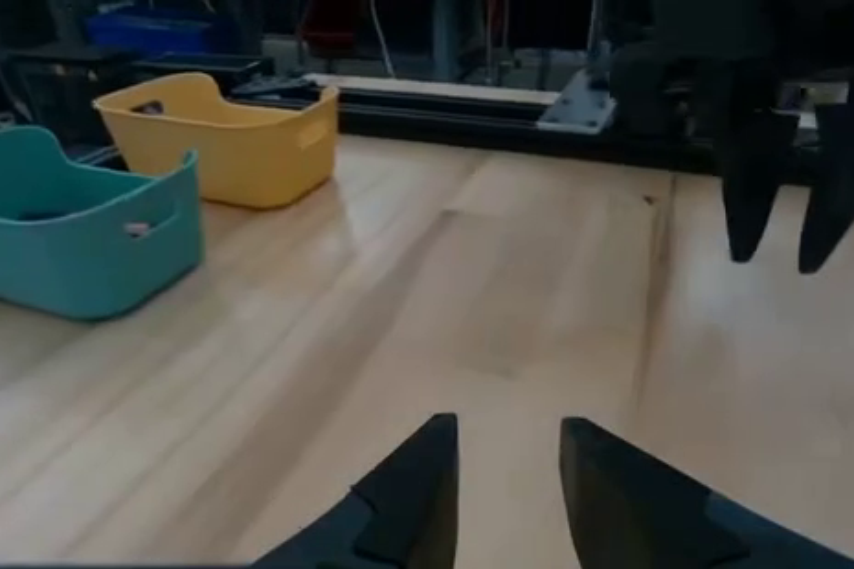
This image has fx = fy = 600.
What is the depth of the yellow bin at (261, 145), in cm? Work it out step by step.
Physical span ≈ 14.9 cm
Opposite edges: (108, 127), (333, 152)
Span in the image = √((333 − 108)² + (152 − 127)²) = 226 px
Depth = focal length × physical span / span in the image = 600 × 14.9 / 226 = 39.6 cm
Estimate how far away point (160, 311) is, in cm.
30.5
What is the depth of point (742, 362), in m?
0.264
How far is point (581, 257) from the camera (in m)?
0.341
